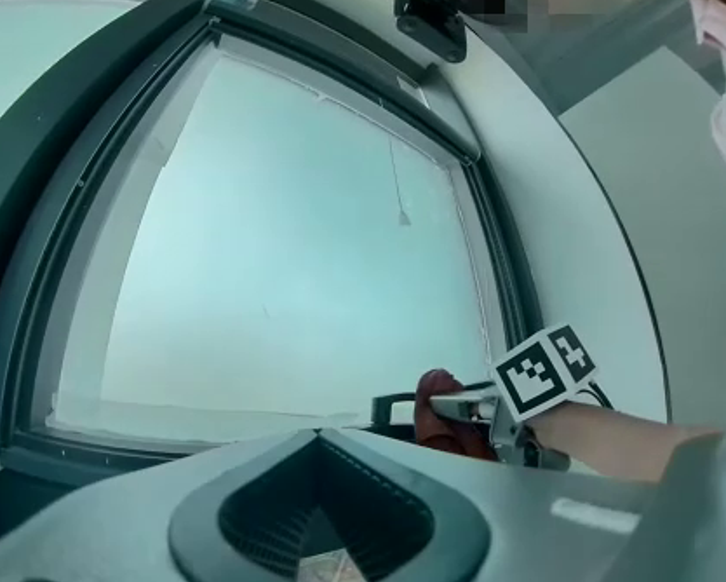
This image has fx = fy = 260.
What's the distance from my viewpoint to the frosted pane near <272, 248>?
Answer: 348 mm
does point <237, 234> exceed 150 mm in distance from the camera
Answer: yep
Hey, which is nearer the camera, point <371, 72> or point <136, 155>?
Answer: point <136, 155>
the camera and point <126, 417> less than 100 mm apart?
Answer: nope
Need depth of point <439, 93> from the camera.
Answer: 1002 mm
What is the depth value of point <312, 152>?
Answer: 468 mm
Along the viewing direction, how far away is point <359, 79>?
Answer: 523 mm
